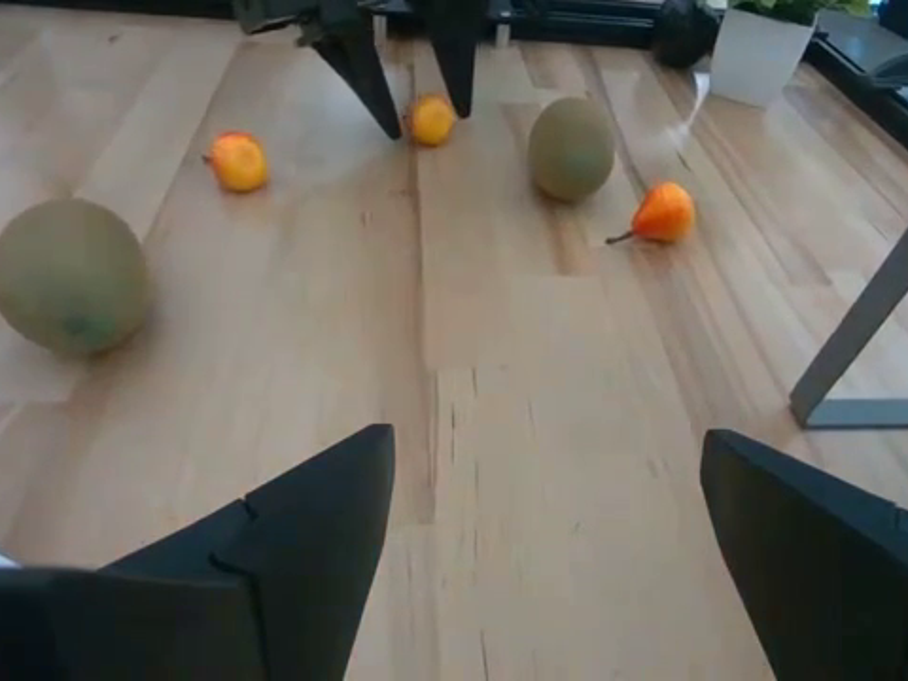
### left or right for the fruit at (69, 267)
left

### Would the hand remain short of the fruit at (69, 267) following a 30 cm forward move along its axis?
nope

